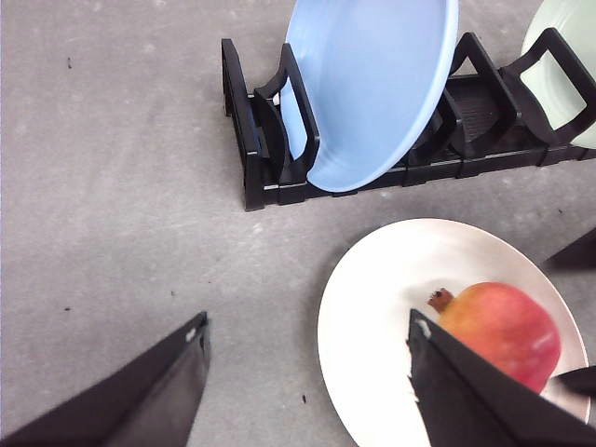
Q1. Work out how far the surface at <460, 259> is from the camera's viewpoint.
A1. about 36.6 centimeters

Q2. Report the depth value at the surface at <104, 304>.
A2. about 31.4 centimeters

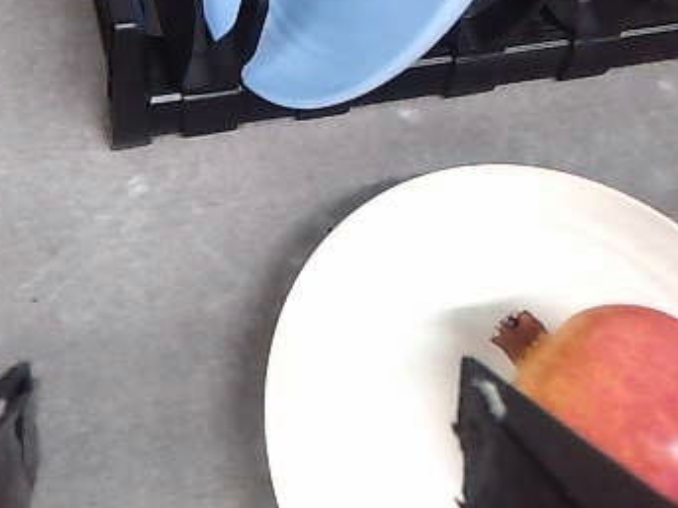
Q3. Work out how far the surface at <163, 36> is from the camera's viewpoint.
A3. about 36.4 centimeters

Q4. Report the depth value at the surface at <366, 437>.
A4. about 32.8 centimeters

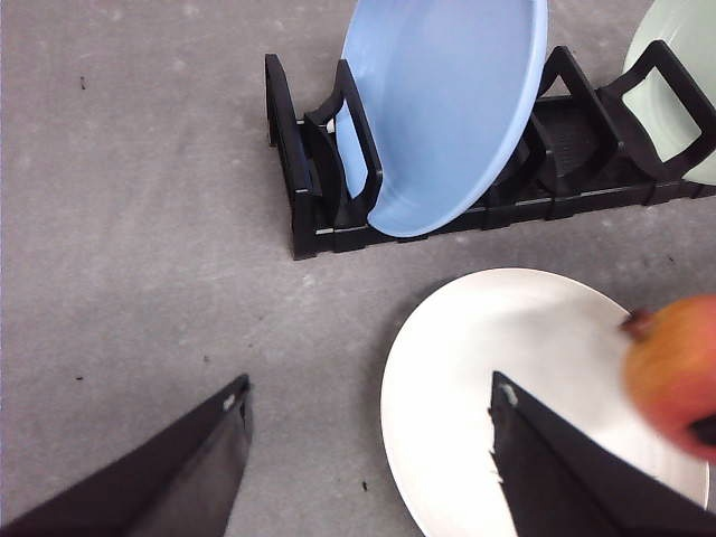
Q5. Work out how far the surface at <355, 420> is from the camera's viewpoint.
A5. about 32.0 centimeters

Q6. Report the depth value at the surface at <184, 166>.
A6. about 39.5 centimeters

